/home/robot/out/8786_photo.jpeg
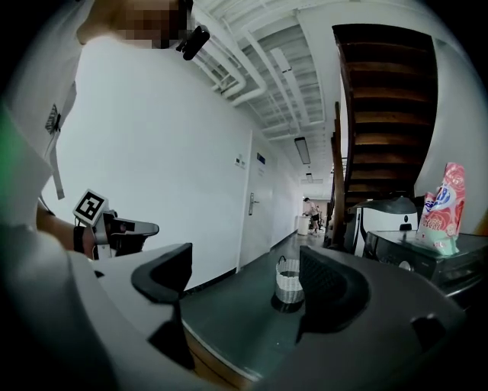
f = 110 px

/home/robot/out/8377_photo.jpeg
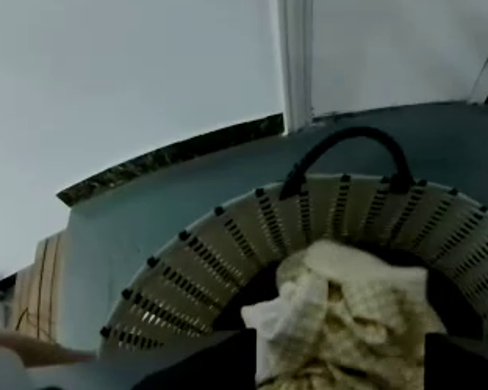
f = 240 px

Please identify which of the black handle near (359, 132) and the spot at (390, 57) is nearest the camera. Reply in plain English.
In the comparison between the black handle near (359, 132) and the spot at (390, 57), the closer to the camera is the black handle near (359, 132).

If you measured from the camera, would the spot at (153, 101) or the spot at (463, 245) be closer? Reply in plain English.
In this photo, of the spot at (153, 101) and the spot at (463, 245), the one closer to the camera is the spot at (463, 245).

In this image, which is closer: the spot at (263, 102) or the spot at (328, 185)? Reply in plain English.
Between the spot at (263, 102) and the spot at (328, 185), the one that comes first in depth is the spot at (328, 185).

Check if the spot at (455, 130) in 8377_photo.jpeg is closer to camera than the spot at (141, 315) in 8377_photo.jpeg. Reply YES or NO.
NO

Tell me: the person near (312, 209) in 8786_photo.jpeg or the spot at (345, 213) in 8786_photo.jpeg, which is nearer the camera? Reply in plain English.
In the comparison between the person near (312, 209) in 8786_photo.jpeg and the spot at (345, 213) in 8786_photo.jpeg, the closer to the camera is the spot at (345, 213) in 8786_photo.jpeg.

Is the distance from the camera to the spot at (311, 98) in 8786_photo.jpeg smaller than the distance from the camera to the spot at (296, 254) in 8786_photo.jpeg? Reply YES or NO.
YES

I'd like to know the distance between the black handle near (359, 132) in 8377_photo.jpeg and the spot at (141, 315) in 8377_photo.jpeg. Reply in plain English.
The black handle near (359, 132) in 8377_photo.jpeg and the spot at (141, 315) in 8377_photo.jpeg are 0.26 meters apart.

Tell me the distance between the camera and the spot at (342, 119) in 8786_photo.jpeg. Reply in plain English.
The scene depth at the spot at (342, 119) in 8786_photo.jpeg is 1.19 meters.

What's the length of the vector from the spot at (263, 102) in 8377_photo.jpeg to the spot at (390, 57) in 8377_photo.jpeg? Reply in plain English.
The vector from the spot at (263, 102) in 8377_photo.jpeg to the spot at (390, 57) in 8377_photo.jpeg has a length of 0.49 meters.

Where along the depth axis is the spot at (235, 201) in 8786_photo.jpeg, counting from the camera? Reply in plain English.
The distance between the camera and the spot at (235, 201) in 8786_photo.jpeg comes out to 1.42 meters.

